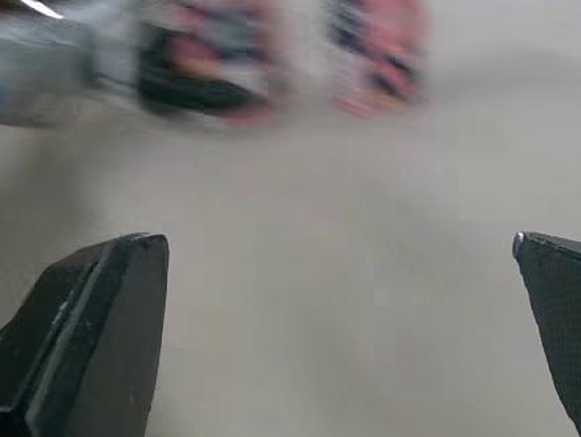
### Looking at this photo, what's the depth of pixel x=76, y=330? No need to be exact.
63 mm

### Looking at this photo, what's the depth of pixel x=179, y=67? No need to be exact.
379 mm

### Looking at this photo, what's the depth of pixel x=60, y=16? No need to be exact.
348 mm

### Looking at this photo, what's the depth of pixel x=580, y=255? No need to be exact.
82 mm

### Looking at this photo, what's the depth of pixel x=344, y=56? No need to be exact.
379 mm

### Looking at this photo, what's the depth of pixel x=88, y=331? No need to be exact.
63 mm

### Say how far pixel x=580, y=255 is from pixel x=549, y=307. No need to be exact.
14 mm

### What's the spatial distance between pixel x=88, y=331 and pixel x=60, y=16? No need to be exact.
348 mm

